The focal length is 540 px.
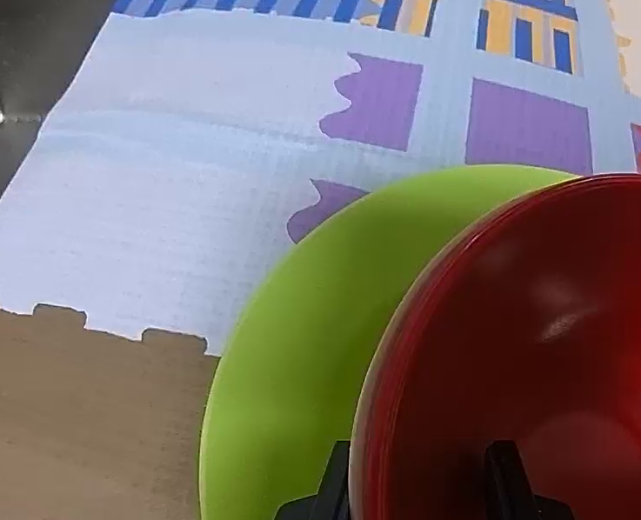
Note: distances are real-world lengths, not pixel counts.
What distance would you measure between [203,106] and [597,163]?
0.184m

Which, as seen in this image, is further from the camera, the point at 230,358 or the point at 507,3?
the point at 507,3

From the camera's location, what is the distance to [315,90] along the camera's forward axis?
0.787ft

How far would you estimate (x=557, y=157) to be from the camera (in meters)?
0.223

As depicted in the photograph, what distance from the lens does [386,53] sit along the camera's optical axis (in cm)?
25.3

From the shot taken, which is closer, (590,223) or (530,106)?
(590,223)

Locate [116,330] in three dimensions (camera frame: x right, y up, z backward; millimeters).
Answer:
(-76, -24, -187)

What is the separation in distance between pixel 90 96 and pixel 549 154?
227 millimetres

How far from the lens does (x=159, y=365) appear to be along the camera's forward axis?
0.180 meters

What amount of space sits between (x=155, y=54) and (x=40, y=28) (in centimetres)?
12.7

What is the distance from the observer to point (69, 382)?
0.178m

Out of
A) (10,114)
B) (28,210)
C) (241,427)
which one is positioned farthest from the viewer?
(10,114)

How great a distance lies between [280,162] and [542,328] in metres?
0.136

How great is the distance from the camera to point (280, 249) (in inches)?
7.86

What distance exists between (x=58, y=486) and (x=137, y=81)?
0.617 ft

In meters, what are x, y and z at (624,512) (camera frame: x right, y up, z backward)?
(0.078, -0.066, -0.112)

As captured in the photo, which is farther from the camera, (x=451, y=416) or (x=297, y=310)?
(x=297, y=310)

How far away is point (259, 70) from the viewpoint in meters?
0.247

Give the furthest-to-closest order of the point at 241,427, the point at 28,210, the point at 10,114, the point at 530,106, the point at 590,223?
the point at 10,114
the point at 530,106
the point at 28,210
the point at 241,427
the point at 590,223

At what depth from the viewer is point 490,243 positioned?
0.095 meters

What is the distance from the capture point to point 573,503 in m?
0.114

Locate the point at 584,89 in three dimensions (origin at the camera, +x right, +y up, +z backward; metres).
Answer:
(0.134, 0.094, -0.246)

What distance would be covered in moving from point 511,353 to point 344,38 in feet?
0.655
